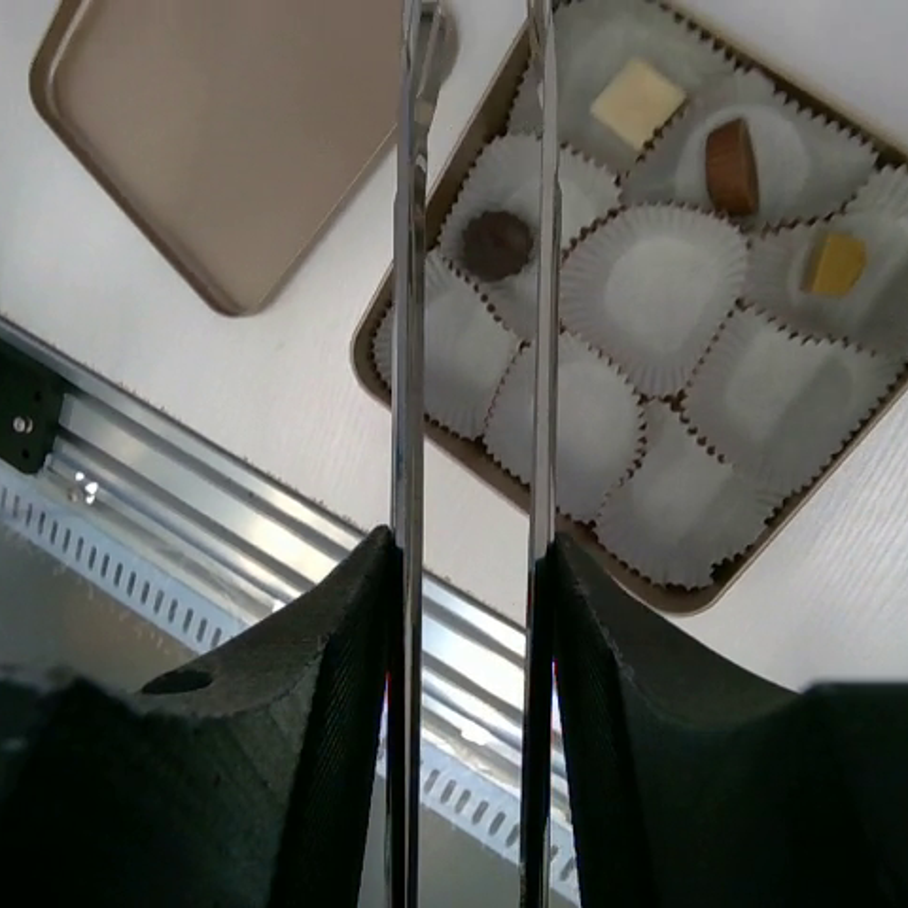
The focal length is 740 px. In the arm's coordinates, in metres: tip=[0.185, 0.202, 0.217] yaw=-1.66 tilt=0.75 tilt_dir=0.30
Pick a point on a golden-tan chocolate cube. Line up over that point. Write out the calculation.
Golden-tan chocolate cube: pixel (640, 99)
Spot straight below the gripper: (617, 424)
Error right in the picture ≈ 0.004 m
Error up in the picture ≈ 0.128 m
Picture right, in the arm's axes = (cos(yaw), sin(yaw)) = (cos(-1.66), sin(-1.66)) = (-0.089, -0.996)
Picture up, in the arm's axes = (-sin(yaw), cos(yaw)) = (0.996, -0.089)
Move = error right × picture right + error up × picture up = 0.004 × (-0.089, -0.996) + 0.128 × (0.996, -0.089) = (0.127, -0.015) m
New position = tip + move = (0.185, 0.202) + (0.127, -0.015) = (0.312, 0.187) m
Length of the move = √(0.127² + (-0.015)²) = 0.128 m
Lined up already (within 0.02 m)? 0.128 ≥ 0.02, so no
